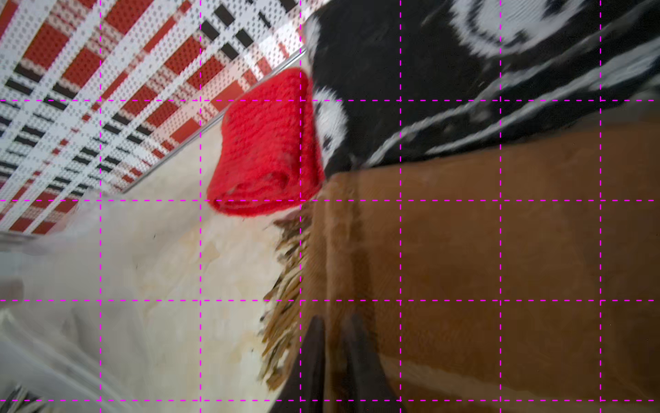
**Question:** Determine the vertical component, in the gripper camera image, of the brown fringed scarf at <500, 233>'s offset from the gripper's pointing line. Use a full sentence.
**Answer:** The TCP, moving up or down in the tool frame to center on the brown fringed scarf at <500, 233>, needs to go 3.2 cm up.

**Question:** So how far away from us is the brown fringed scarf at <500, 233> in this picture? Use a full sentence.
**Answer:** Seen from the camera, the brown fringed scarf at <500, 233> lies at a depth of 10.1 cm.

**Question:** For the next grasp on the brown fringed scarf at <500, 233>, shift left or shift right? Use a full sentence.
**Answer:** For alignment with the brown fringed scarf at <500, 233>, the direction of travel is right.

